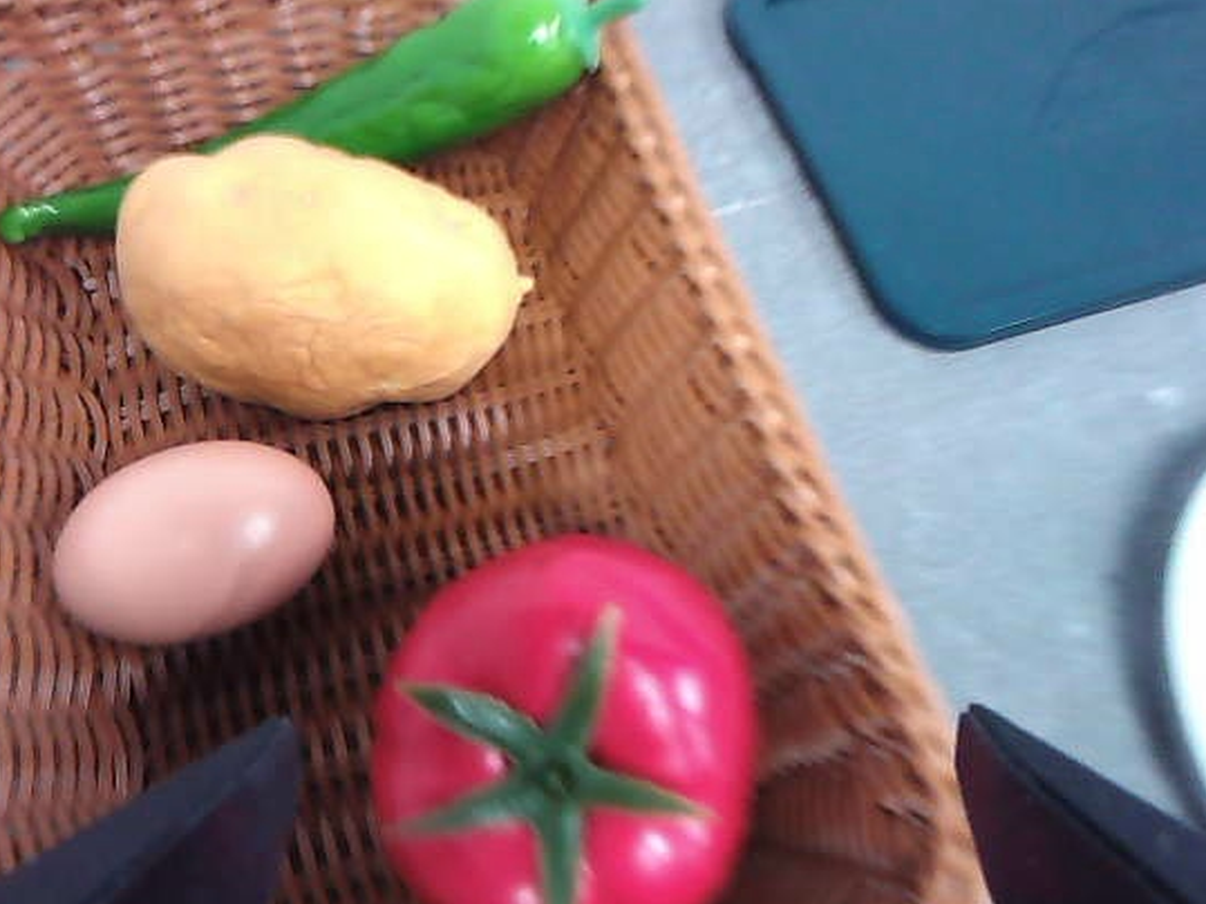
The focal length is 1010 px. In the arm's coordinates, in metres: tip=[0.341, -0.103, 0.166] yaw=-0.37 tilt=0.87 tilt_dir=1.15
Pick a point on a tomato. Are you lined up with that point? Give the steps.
Tomato: pixel (564, 748)
Where the gripper would land if lowered straight down: (615, 842)
Error right in the picture ≈ -0.009 m
Error up in the picture ≈ 0.015 m
Picture right, in the arm's axes = (cos(yaw), sin(yaw)) = (cos(-0.37), sin(-0.37)) = (0.932, -0.362)
Picture up, in the arm's axes = (-sin(yaw), cos(yaw)) = (0.362, 0.932)
Move = error right × picture right + error up × picture up = -0.009 × (0.932, -0.362) + 0.015 × (0.362, 0.932) = (-0.003, 0.017) m
Target = tip + move = (0.341, -0.103) + (-0.003, 0.017) = (0.338, -0.086) m
Distance to move = √((-0.003)² + 0.017²) = 0.017 m
Lined up (within 0.02 m)? 0.017 < 0.02, so yes
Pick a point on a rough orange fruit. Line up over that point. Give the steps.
Rough orange fruit: pixel (318, 276)
Where the gripper would land if lowered straight down: (615, 842)
Error right in the picture ≈ -0.069 m
Error up in the picture ≈ 0.121 m
Picture right, in the arm's axes = (cos(yaw), sin(yaw)) = (cos(-0.37), sin(-0.37)) = (0.932, -0.362)
Picture up, in the arm's axes = (-sin(yaw), cos(yaw)) = (0.362, 0.932)
Move = error right × picture right + error up × picture up = -0.069 × (0.932, -0.362) + 0.121 × (0.362, 0.932) = (-0.021, 0.138) m
Target = tip + move = (0.341, -0.103) + (-0.021, 0.138) = (0.320, 0.035) m
Distance to move = √((-0.021)² + 0.138²) = 0.140 m
Already lined up (within 0.02 m)? 0.140 ≥ 0.02, so no
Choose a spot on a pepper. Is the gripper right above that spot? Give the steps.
Pepper: pixel (392, 95)
Where the gripper would land if lowered straight down: (615, 842)
Error right in the picture ≈ -0.061 m
Error up in the picture ≈ 0.194 m
Picture right, in the arm's axes = (cos(yaw), sin(yaw)) = (cos(-0.37), sin(-0.37)) = (0.932, -0.362)
Picture up, in the arm's axes = (-sin(yaw), cos(yaw)) = (0.362, 0.932)
Move = error right × picture right + error up × picture up = -0.061 × (0.932, -0.362) + 0.194 × (0.362, 0.932) = (0.013, 0.203) m
Target = tip + move = (0.341, -0.103) + (0.013, 0.203) = (0.354, 0.100) m
Distance to move = √(0.013² + 0.203²) = 0.203 m
Lined up (within 0.02 m)? 0.203 ≥ 0.02, so no
